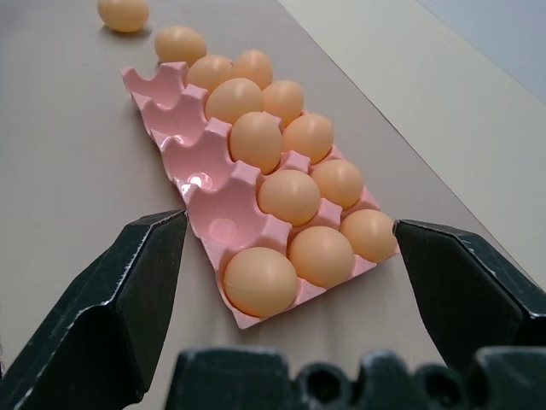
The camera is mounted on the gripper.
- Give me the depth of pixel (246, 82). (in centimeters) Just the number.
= 27.0
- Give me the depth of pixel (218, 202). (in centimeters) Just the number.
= 22.6
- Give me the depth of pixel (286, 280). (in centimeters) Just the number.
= 18.3
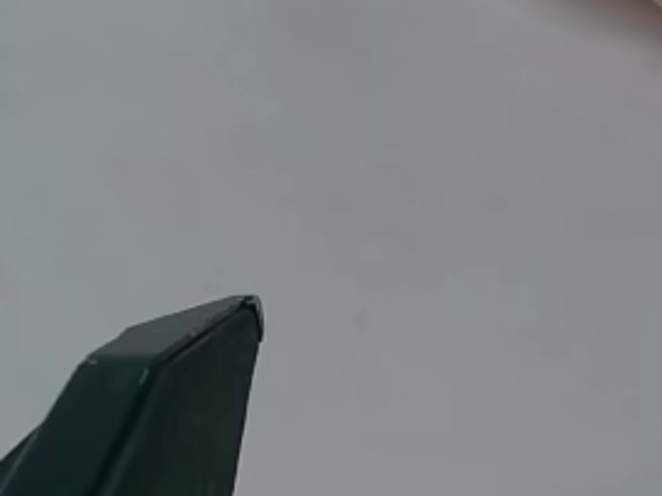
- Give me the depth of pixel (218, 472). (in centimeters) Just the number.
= 8.9
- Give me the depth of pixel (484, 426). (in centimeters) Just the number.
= 20.6
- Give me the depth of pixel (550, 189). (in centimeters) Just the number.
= 24.2
